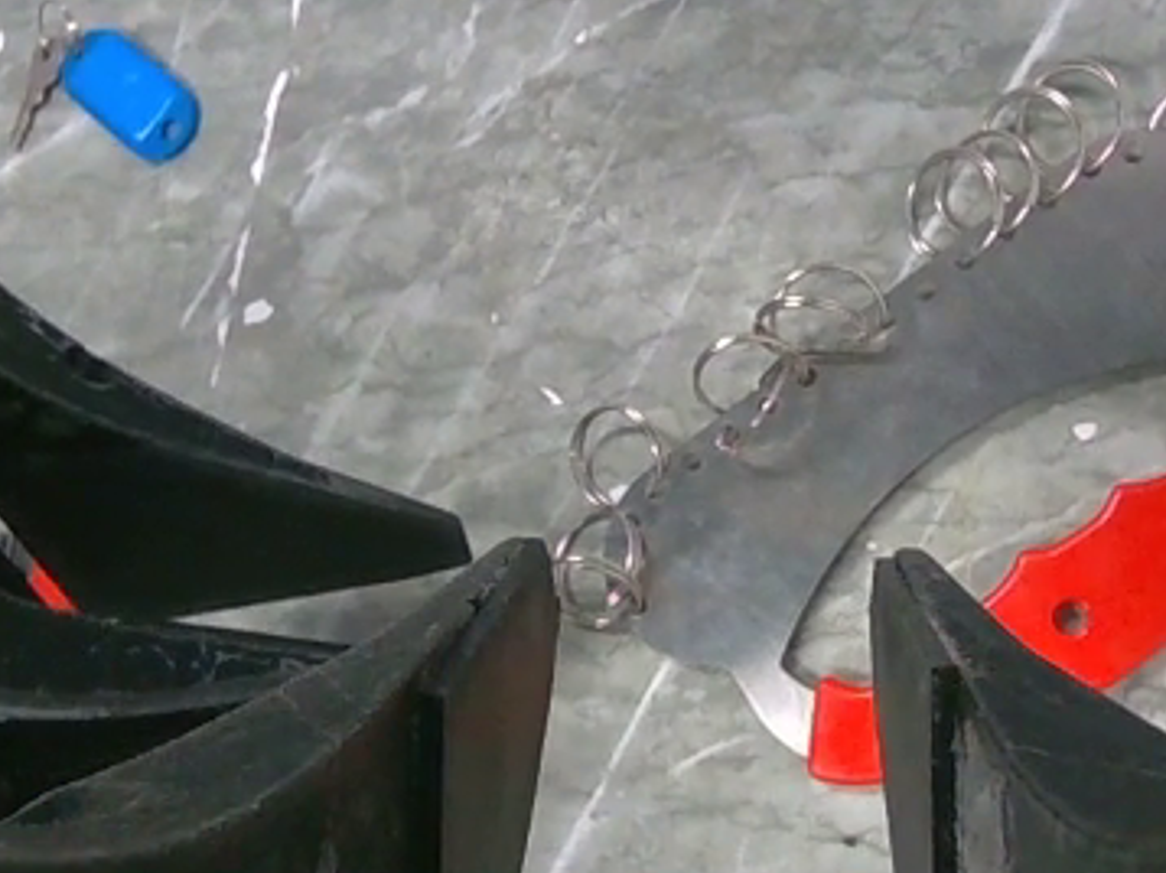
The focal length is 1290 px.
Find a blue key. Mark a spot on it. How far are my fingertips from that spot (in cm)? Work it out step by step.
Where the fingertips would meet: at (733, 563), depth: about 14.9 cm
Blue key: at (118, 76), depth: about 33.6 cm
Ahead = object depth - fingertip depth = 33.6 - 14.9 = 18.7 cm
Right of the fingertips: about -16.6 cm
Down from the fingertips: about -10.7 cm
Straight-line distance = sqrt(ahead^2 + right^2 + down^2) = sqrt(18.7^2 + (-16.6)^2 + (-10.7)^2) = 27.2 cm
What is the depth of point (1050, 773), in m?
0.080
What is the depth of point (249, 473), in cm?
23.4
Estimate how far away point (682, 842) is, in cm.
26.3
